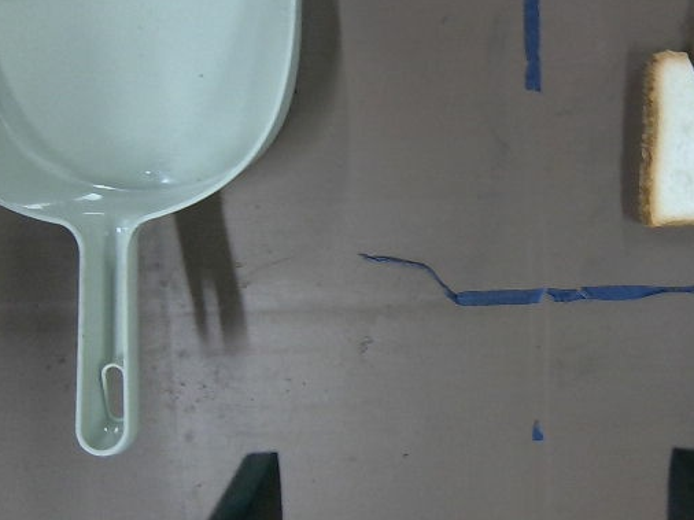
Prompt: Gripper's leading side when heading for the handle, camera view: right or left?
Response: Left

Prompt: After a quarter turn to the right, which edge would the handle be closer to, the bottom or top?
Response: Top

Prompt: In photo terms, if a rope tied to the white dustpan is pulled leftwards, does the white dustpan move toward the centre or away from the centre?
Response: Away from the centre

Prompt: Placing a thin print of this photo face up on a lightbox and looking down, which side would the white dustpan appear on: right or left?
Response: Left

